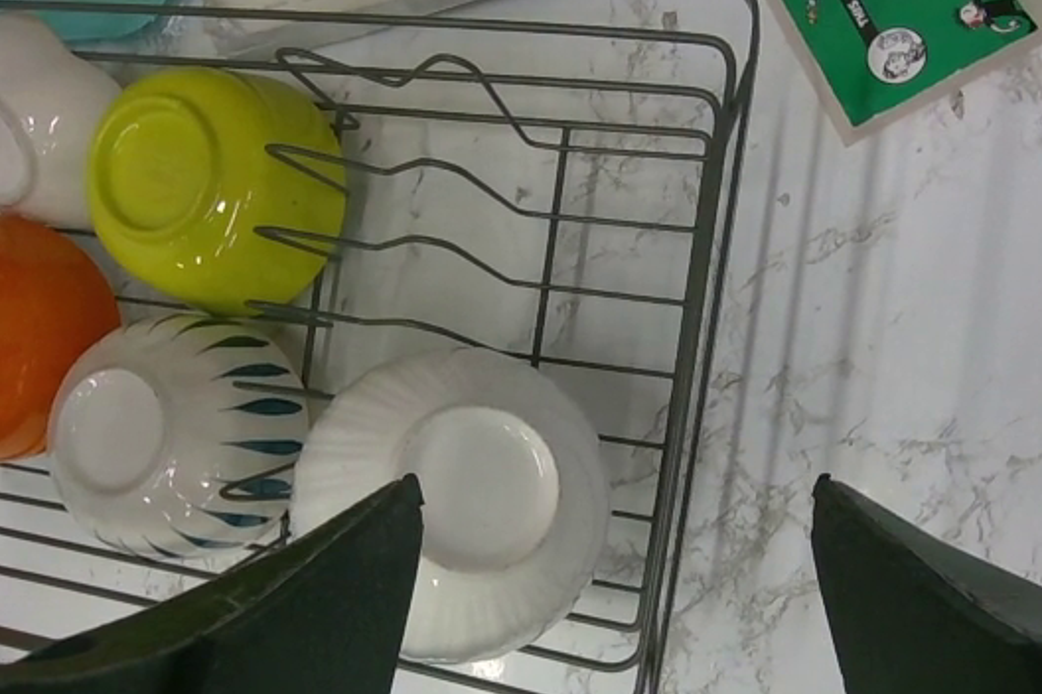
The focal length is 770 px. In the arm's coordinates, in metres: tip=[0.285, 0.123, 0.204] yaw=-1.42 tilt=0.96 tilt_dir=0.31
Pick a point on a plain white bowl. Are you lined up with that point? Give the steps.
Plain white bowl: at (502, 454)
Where the gripper would land if lowered vertically: (710, 472)
Gap right in the picture ~ -0.056 m
Gap up in the picture ~ 0.009 m
Picture right, in the arm's axes = (cos(yaw), sin(yaw)) = (cos(-1.42), sin(-1.42)) = (0.150, -0.989)
Picture up, in the arm's axes = (-sin(yaw), cos(yaw)) = (0.989, 0.150)
Move = gap right * picture right + gap up * picture up = -0.056 * (0.150, -0.989) + 0.009 * (0.989, 0.150) = (0.001, 0.057) m
New position = tip + move = (0.285, 0.123) + (0.001, 0.057) = (0.286, 0.180) m
Distance to move = sqrt(0.001**2 + 0.057**2) = 0.057 m
Lined up (within 0.02 m)? 0.057 >= 0.02, so no
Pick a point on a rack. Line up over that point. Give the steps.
Rack: at (541, 202)
Where the gripper would land if lowered vertically: (710, 472)
Gap right in the picture ~ -0.075 m
Gap up in the picture ~ 0.124 m
Picture right, in the arm's axes = (cos(yaw), sin(yaw)) = (cos(-1.42), sin(-1.42)) = (0.150, -0.989)
Picture up, in the arm's axes = (-sin(yaw), cos(yaw)) = (0.989, 0.150)
Move = gap right * picture right + gap up * picture up = -0.075 * (0.150, -0.989) + 0.124 * (0.989, 0.150) = (0.111, 0.093) m
New position = tip + move = (0.285, 0.123) + (0.111, 0.093) = (0.396, 0.216) m
Distance to move = sqrt(0.111**2 + 0.093**2) = 0.145 m
Lined up before moving (within 0.02 m)? 0.145 >= 0.02, so no
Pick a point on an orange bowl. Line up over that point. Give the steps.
Orange bowl: at (56, 302)
Where the gripper would land if lowered vertically: (710, 472)
Gap right in the picture ~ -0.286 m
Gap up in the picture ~ 0.076 m
Picture right, in the arm's axes = (cos(yaw), sin(yaw)) = (cos(-1.42), sin(-1.42)) = (0.150, -0.989)
Picture up, in the arm's axes = (-sin(yaw), cos(yaw)) = (0.989, 0.150)
Move = gap right * picture right + gap up * picture up = -0.286 * (0.150, -0.989) + 0.076 * (0.989, 0.150) = (0.032, 0.294) m
New position = tip + move = (0.285, 0.123) + (0.032, 0.294) = (0.317, 0.417) m
Distance to move = sqrt(0.032**2 + 0.294**2) = 0.296 m
Lined up before moving (within 0.02 m)? 0.296 >= 0.02, so no
